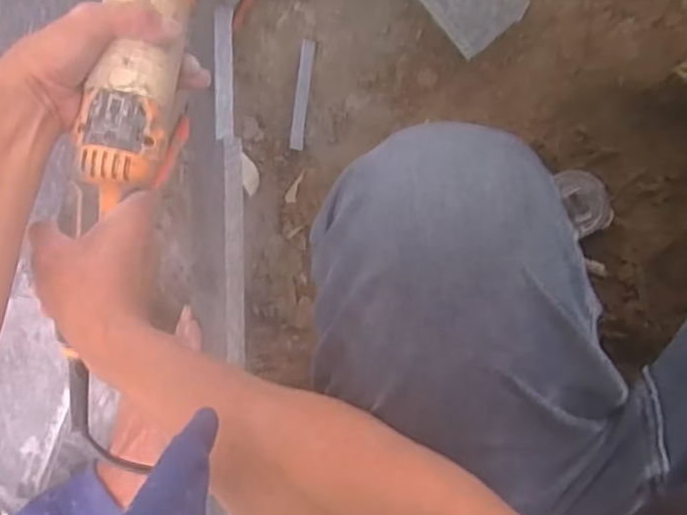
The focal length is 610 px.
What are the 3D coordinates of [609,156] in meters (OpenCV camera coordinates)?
(0.276, -0.105, 0.625)

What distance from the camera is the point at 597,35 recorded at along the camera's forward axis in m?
0.61

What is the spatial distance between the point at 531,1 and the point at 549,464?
0.48 meters

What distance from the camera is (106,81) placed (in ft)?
1.46

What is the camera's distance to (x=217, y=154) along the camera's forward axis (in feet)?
1.78

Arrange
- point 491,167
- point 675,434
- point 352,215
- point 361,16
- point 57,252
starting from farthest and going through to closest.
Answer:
point 361,16 → point 57,252 → point 675,434 → point 352,215 → point 491,167

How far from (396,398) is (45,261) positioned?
25.8 centimetres

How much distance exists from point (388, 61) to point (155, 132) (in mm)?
313

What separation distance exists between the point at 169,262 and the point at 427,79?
37.4cm

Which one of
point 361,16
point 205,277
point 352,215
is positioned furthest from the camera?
point 361,16

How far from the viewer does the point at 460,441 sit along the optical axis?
309 mm

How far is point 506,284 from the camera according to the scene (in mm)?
285

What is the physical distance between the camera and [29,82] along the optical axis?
0.42 m

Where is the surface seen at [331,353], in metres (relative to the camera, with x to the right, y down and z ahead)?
(-0.006, 0.052, 0.340)

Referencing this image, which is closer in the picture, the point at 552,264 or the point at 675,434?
the point at 552,264

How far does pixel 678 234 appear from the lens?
24.33 inches

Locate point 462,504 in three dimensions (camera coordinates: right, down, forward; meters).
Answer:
(0.051, 0.106, 0.267)

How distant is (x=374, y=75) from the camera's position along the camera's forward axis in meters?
0.67

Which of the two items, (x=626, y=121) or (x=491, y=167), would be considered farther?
(x=626, y=121)

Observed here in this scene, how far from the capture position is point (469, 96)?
656 millimetres

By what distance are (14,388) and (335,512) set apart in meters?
0.50

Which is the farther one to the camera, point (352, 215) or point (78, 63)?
point (78, 63)

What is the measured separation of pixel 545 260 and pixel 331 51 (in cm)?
46.1
